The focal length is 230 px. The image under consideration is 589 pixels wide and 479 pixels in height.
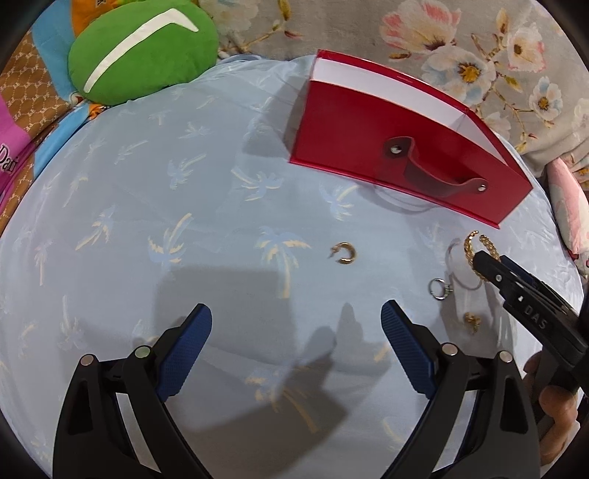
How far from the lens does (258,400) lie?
0.360 ft

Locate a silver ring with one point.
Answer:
(439,288)

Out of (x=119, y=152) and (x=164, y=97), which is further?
(x=164, y=97)

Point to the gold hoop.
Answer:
[344,253]

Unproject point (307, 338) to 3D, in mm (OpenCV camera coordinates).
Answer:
(8, 64, 136)

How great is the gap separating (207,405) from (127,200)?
0.187 m

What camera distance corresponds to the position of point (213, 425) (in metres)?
0.095

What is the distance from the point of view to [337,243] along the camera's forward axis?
0.179 meters

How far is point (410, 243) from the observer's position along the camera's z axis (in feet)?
0.630

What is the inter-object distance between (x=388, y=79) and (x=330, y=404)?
1.519ft

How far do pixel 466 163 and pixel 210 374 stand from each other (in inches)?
11.68

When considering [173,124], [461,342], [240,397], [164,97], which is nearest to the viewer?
[240,397]

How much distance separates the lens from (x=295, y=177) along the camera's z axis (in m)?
0.216

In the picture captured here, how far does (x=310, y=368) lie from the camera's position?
126mm

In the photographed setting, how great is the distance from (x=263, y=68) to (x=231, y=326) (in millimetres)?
445

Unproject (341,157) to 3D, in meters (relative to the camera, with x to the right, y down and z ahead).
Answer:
(0.048, -0.083, 0.217)

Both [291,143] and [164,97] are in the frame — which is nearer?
[291,143]

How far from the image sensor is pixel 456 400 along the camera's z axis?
4.0cm

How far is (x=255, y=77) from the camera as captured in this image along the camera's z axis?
337 mm

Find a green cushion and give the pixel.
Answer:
(144,52)
